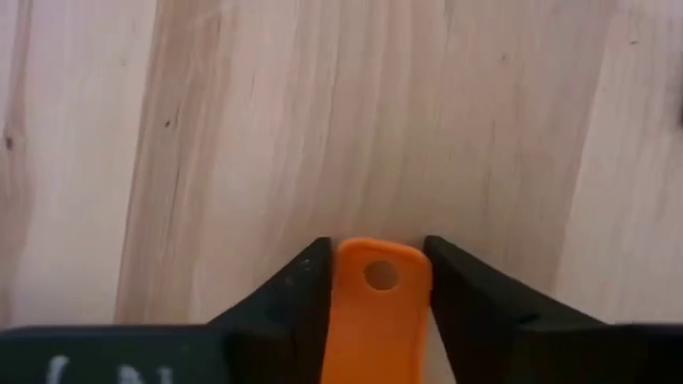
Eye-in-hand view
Which sits in front relative to the camera, point (187, 331) or point (189, 118)? Point (187, 331).
Point (359, 286) is how far from the camera? Give it in m. Roughly is fine. 0.10 m.
Tell me how far into the scene the orange measuring cup at pixel (376, 309) sits, measured from the camera. Give it in m. Roughly is fine. 0.10 m.
Checking: how far is point (89, 254) from my camera right now? Give it in m. Roughly is fine. 0.11 m.
What is the distance between the camera and point (305, 188)? Give it in m. Roughly is fine. 0.10 m.
